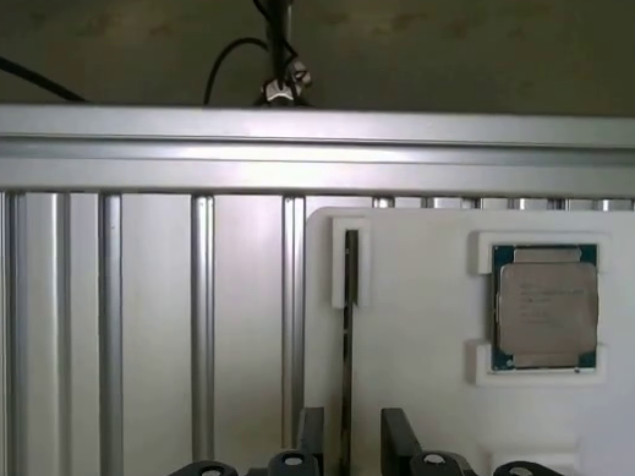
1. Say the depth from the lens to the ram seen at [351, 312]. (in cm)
19.3 cm
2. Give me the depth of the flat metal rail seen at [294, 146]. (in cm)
21.0 cm
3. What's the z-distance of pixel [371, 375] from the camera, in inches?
8.0 in
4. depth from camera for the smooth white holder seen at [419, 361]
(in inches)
8.0 in
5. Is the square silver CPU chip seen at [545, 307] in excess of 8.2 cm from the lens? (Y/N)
Y
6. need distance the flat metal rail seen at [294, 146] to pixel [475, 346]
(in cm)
11.4 cm
